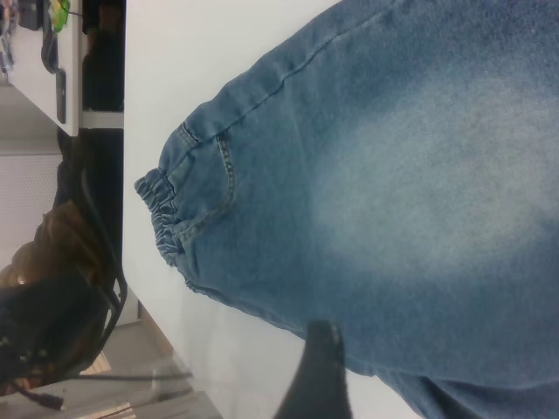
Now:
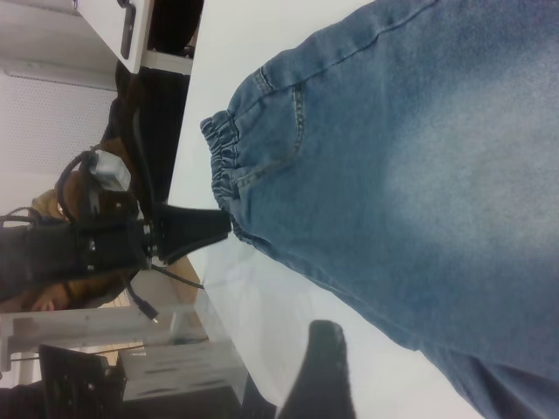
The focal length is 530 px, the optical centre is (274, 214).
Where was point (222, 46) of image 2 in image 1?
[147, 102]
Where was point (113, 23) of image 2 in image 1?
[46, 89]
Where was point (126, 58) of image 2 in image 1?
[63, 122]
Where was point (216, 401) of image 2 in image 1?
out of view
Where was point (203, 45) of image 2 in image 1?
[130, 103]
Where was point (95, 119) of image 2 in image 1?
[44, 185]
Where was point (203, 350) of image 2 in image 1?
[189, 402]
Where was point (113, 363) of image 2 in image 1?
out of view
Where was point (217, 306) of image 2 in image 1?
[185, 359]
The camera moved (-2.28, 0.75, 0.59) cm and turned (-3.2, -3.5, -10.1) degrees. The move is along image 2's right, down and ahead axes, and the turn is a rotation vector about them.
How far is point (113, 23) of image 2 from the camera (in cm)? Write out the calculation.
Match in image 1: (46, 89)
Lens distortion: small
Without the rotation = (46, 89) rotated by (3.2, 3.5, 10.1) degrees = (107, 25)
Parallax in x = 107 − 113 = -6 px, too small to triangulate
Depth by eye ≈ 178.6 cm
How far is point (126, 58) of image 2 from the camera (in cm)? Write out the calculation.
Match in image 1: (63, 122)
Lens distortion: small
Without the rotation = (63, 122) rotated by (3.2, 3.5, 10.1) degrees = (119, 61)
Parallax in x = 119 − 126 = -7 px, too small to triangulate
Depth by eye ≈ 164.3 cm
